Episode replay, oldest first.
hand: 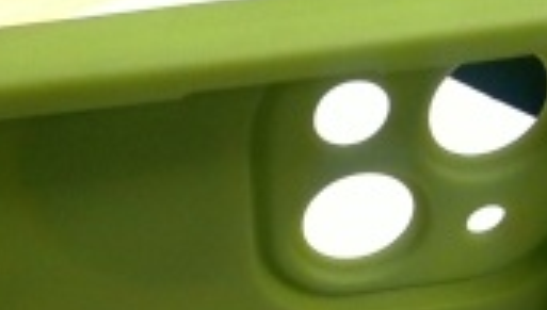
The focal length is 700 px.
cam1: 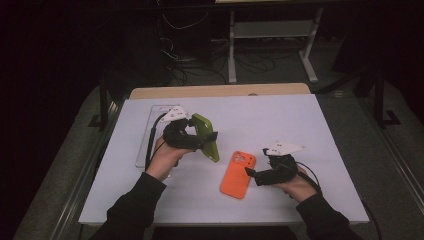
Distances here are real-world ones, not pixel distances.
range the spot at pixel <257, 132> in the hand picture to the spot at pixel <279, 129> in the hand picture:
2 millimeters
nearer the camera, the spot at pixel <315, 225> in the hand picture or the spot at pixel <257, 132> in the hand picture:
the spot at pixel <257, 132> in the hand picture
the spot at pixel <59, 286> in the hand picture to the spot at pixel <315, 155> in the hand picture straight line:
29 millimeters
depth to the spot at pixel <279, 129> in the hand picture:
67 millimeters
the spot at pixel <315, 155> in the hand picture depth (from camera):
69 millimeters
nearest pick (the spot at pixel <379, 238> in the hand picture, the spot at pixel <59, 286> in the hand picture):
the spot at pixel <59, 286> in the hand picture
